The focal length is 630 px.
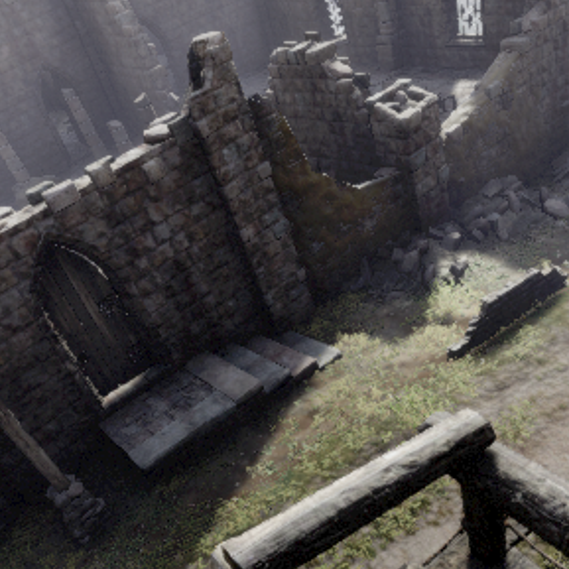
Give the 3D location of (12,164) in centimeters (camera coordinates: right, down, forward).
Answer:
(-1097, -456, 2856)

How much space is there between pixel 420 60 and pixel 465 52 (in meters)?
2.73

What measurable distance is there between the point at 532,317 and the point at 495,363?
6.75 ft

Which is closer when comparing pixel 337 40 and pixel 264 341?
pixel 264 341

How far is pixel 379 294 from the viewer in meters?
17.4

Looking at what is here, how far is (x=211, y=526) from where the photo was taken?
464 inches

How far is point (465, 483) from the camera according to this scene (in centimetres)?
543

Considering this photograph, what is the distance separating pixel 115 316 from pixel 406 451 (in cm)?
1092

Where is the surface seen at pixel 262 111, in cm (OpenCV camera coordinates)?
(-38, -375, 1535)

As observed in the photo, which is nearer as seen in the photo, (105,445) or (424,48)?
(105,445)

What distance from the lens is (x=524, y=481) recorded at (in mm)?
4958

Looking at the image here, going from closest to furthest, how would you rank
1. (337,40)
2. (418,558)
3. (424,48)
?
(418,558) → (424,48) → (337,40)

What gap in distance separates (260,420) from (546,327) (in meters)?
6.89

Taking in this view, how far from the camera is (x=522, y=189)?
20.5 meters

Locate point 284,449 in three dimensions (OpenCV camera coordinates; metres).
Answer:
(0.03, 3.58, 13.11)

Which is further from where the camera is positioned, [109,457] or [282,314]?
[282,314]

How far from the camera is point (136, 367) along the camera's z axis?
15342 millimetres

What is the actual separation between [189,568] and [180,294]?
21.2ft

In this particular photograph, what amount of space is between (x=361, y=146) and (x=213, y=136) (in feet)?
22.2

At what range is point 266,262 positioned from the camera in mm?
15959

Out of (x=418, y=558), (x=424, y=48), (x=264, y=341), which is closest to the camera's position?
(x=418, y=558)

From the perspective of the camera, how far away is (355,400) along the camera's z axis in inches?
539

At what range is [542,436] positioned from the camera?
11.2 meters
